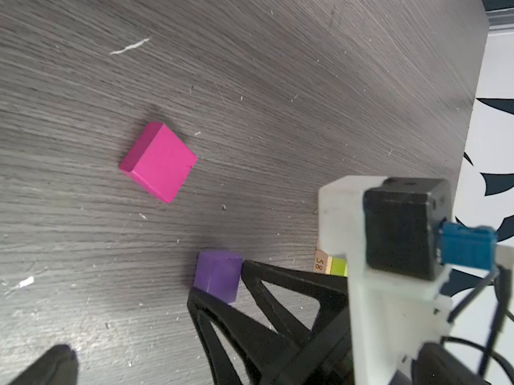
<question>Should a hand pushing the magenta cube at (x=161, y=159) toward the gripper rest on its left side, camera's view?</question>
<answer>yes</answer>
<question>In standard image coordinates, where y grows downward, which of the magenta cube at (x=161, y=159) or the purple cube at (x=220, y=264) has the smaller y value?</question>
<answer>the magenta cube</answer>
